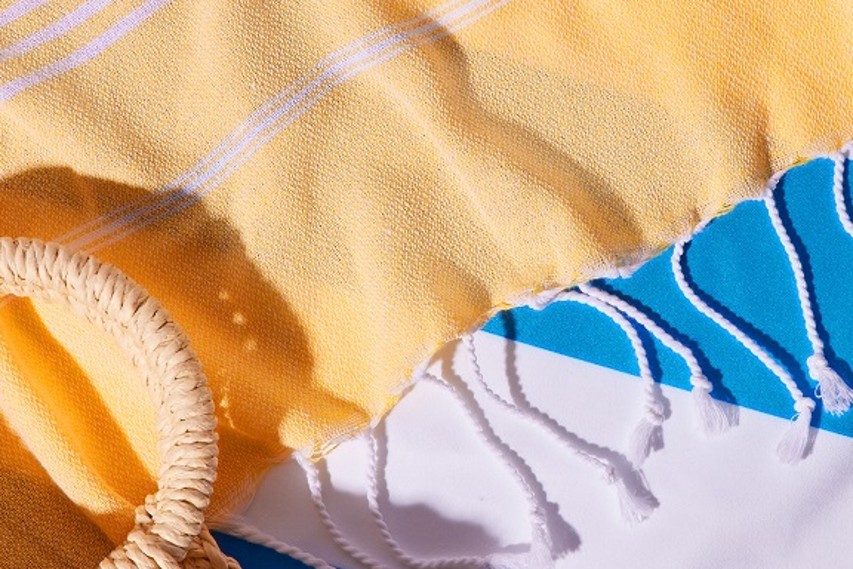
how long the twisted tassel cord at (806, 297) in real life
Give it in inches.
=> Estimated 3.2 in.
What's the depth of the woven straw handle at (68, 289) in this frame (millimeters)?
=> 598 mm.
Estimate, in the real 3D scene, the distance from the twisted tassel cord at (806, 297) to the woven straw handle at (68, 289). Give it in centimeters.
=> Roughly 24.5 cm in a straight line.
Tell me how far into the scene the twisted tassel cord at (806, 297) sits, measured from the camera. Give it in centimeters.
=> Estimated at 64.4 cm.
